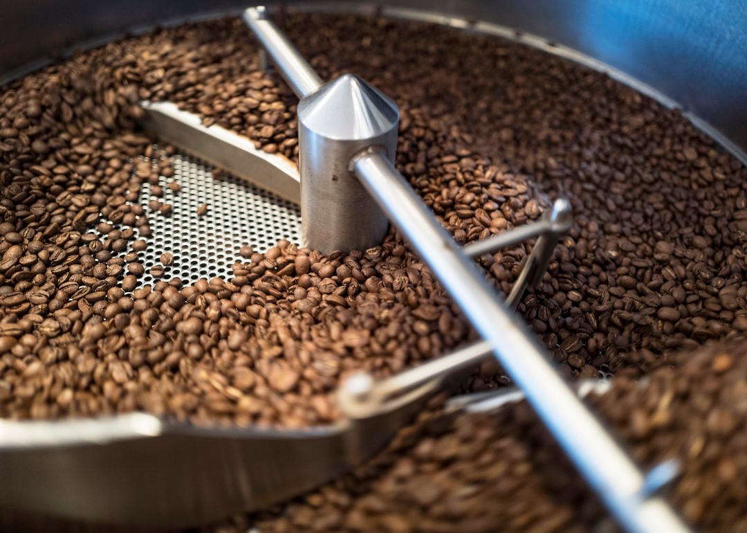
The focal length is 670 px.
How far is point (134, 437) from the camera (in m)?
0.31
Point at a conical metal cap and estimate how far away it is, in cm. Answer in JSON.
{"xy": [348, 111], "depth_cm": 42.8}
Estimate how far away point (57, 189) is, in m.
0.53
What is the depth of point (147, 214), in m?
0.54
